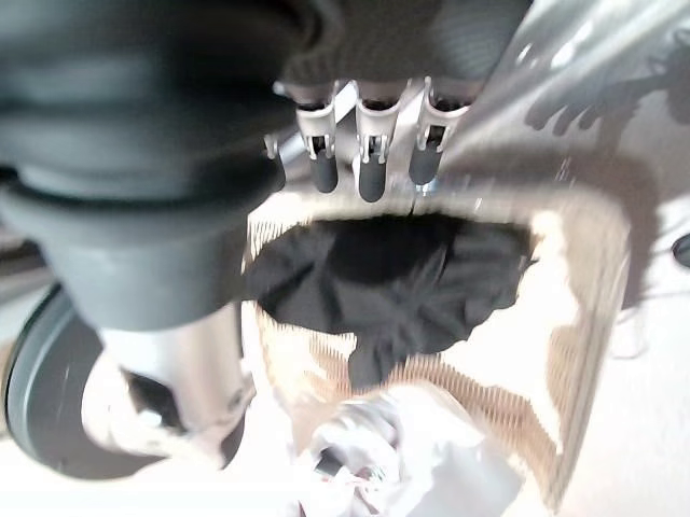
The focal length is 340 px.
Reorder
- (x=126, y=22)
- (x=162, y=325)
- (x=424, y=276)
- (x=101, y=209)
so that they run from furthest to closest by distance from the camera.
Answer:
(x=424, y=276) > (x=162, y=325) > (x=101, y=209) > (x=126, y=22)

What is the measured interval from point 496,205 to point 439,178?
0.349ft

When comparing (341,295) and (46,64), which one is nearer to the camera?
(46,64)

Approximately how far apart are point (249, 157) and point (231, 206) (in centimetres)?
1.0

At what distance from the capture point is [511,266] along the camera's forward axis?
0.849ft

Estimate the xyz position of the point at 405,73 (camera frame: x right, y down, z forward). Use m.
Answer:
(0.017, -0.045, 0.076)

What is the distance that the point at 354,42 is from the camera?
0.064 metres

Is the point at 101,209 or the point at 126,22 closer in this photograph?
the point at 126,22

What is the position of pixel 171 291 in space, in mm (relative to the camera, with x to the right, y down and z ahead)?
(-35, 4, 76)

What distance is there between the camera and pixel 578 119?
278 millimetres

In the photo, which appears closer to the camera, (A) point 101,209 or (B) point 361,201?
(A) point 101,209

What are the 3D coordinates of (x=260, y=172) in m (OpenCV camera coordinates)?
(-0.014, -0.021, 0.069)

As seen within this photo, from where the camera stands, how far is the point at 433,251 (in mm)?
265

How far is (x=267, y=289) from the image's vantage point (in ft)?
1.091

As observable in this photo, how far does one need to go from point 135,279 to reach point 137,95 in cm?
3.9

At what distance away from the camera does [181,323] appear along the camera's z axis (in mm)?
86

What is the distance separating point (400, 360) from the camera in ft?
1.098

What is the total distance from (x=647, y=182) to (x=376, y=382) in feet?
0.961

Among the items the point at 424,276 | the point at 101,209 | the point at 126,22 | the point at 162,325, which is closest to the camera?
the point at 126,22

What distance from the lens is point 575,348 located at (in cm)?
26.6

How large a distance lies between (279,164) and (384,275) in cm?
21.1

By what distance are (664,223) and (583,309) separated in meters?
0.120

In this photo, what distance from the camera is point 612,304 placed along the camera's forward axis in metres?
0.227
